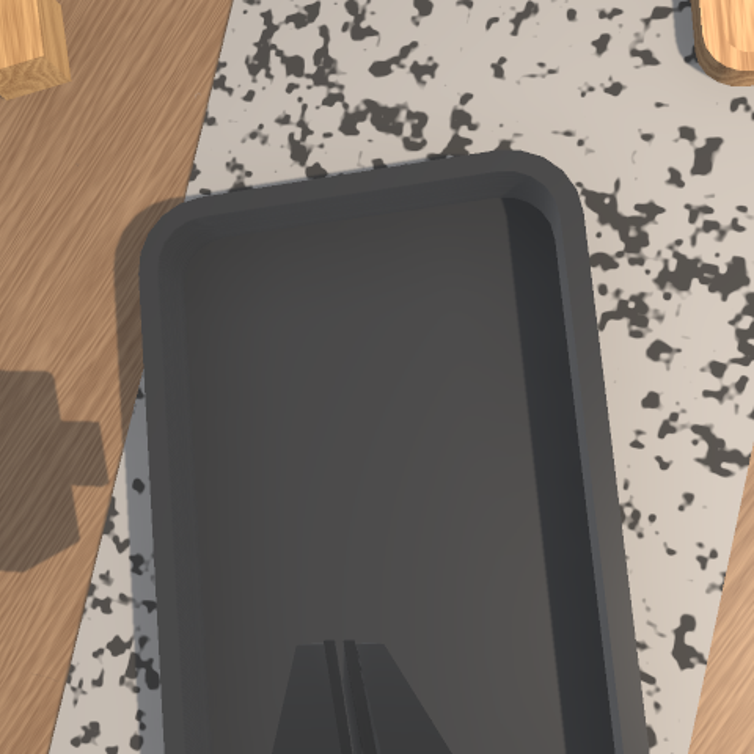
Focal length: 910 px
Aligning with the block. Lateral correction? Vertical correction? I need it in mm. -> left by 108, up by 91
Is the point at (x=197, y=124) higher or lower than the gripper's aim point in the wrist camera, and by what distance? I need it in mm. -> up by 59
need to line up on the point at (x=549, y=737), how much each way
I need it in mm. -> right by 93, down by 144
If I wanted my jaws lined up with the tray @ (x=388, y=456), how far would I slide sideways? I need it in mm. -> right by 41
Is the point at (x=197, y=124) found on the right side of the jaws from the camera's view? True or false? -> false
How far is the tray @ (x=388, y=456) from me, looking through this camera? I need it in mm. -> 343
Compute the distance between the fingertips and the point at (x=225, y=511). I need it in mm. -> 242
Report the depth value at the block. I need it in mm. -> 383
